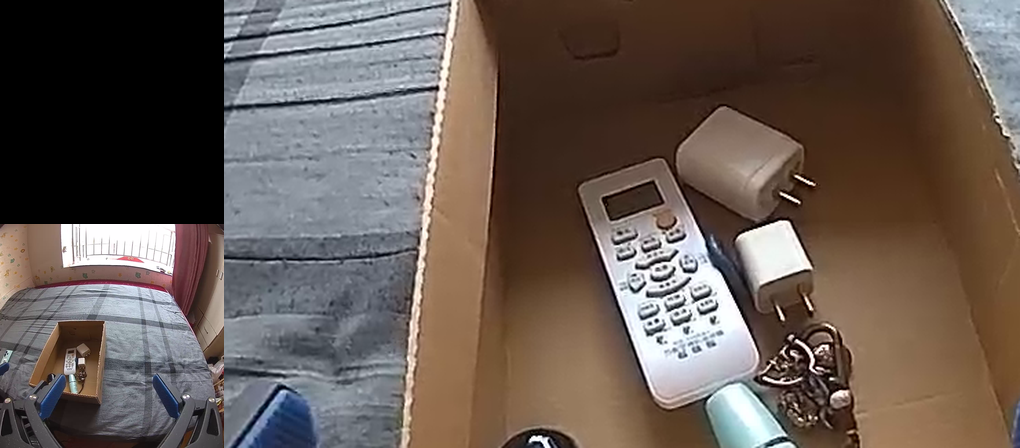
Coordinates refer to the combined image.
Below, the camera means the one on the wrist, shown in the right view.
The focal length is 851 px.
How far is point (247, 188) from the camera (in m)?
0.465
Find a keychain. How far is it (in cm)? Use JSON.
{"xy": [810, 371], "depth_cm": 34.1}
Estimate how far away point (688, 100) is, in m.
0.468
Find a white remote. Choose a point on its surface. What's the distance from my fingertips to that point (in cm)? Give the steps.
Where the fingertips would meet: pixel (655, 366), depth ≈ 13.1 cm
White remote: pixel (667, 282), depth ≈ 36.9 cm
Ahead = object depth - fingertip depth = 36.9 - 13.1 = 23.8 cm
Right of the fingertips ≈ 0.4 cm
Down from the fingertips ≈ 2.5 cm
Total distance = √(ahead² + right² + down²) = √(23.8² + 0.4² + 2.5²) = 23.9 cm
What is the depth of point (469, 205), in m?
0.331
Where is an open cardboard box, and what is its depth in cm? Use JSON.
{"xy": [454, 158], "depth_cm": 33.0}
